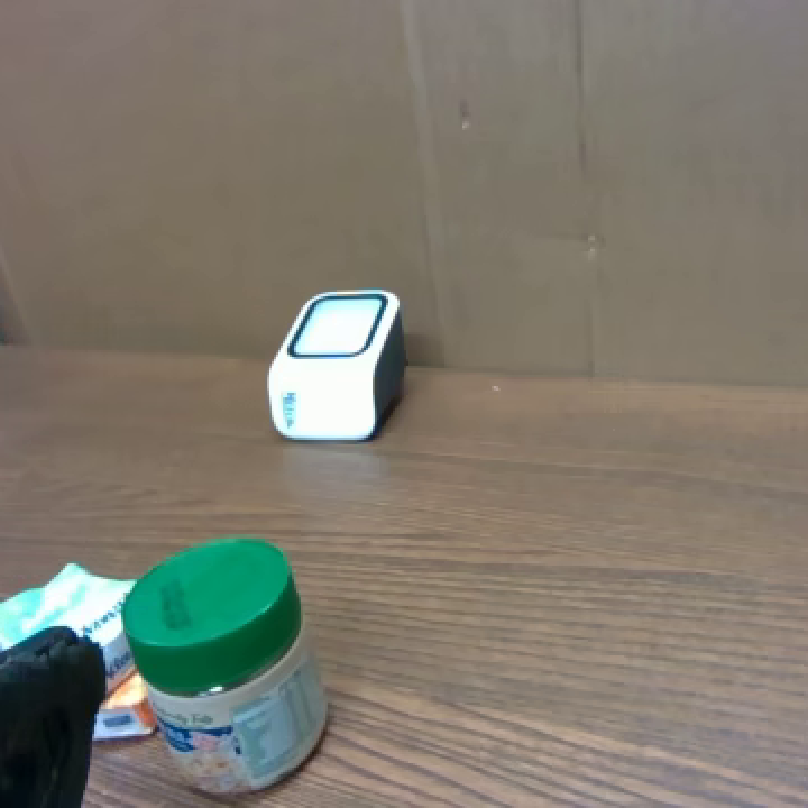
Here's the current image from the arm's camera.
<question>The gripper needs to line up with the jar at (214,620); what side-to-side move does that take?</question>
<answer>For the jar at (214,620): 9.7 centimetres left.</answer>
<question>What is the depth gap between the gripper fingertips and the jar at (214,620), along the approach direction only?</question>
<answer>Looks like 13.8 centimetres.</answer>
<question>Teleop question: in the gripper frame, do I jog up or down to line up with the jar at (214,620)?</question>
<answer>It's down.</answer>
